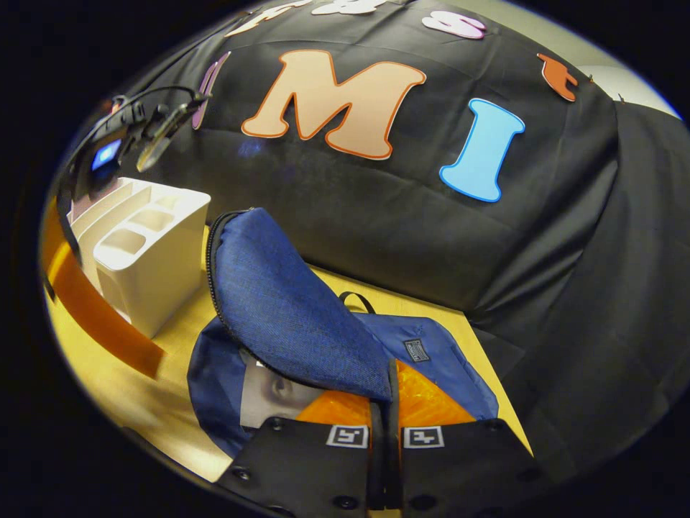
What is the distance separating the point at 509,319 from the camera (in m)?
0.601

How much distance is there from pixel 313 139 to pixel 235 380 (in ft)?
1.750

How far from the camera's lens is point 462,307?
0.616 meters

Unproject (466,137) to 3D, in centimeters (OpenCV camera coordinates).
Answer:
(26.8, -33.5, 41.7)

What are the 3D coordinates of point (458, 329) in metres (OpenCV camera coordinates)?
(0.288, 0.211, 0.519)

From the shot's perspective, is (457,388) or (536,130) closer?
(457,388)

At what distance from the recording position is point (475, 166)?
0.443 metres

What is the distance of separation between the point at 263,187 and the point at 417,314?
53.9 cm

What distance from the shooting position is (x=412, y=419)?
70 millimetres

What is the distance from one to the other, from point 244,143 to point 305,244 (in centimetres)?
35.5

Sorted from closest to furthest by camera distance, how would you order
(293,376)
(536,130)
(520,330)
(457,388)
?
(293,376) → (457,388) → (536,130) → (520,330)

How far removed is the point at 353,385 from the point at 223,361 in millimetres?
232

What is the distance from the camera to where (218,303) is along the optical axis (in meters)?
0.091

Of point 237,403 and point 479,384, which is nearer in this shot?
point 237,403

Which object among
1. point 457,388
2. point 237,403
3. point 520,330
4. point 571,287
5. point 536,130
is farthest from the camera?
point 520,330

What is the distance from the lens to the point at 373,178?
0.490m

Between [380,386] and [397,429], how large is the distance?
29 millimetres

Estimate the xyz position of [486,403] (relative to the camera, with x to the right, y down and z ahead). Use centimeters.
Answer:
(17.8, 22.3, 20.6)

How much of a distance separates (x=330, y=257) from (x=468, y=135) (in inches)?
19.42

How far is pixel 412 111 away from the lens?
1.331ft

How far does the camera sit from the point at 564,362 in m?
0.409

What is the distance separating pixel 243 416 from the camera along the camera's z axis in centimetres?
15.9
